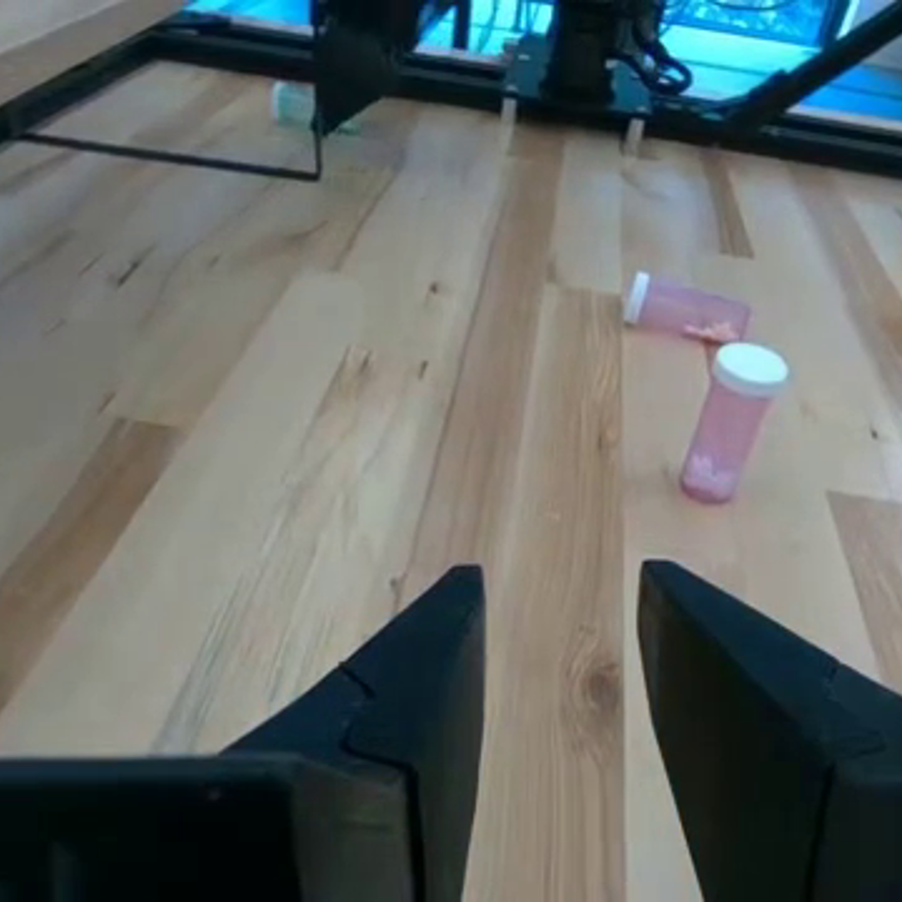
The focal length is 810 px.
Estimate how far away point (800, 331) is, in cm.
45.4
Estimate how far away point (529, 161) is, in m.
0.609
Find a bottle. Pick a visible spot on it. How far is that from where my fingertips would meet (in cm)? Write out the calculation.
Where the fingertips would meet: at (562, 600), depth ≈ 11.0 cm
Bottle: at (747, 367), depth ≈ 29.7 cm
Ahead = object depth − fingertip depth = 29.7 − 11.0 = 18.7 cm
Right of the fingertips ≈ 8.5 cm
Down from the fingertips ≈ -5.3 cm
Straight-line distance = √(ahead² + right² + down²) = √(18.7² + 8.5² + (-5.3)²) = 21.2 cm
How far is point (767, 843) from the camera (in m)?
0.068
